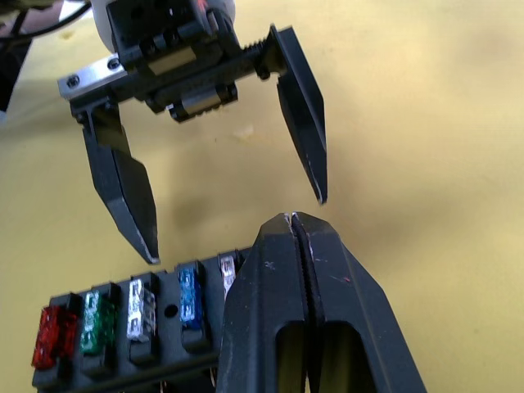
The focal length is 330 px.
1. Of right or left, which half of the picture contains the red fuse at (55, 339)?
left
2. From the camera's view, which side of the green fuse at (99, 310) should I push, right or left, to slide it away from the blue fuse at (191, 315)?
right
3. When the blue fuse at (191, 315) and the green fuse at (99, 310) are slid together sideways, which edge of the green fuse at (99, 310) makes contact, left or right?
right
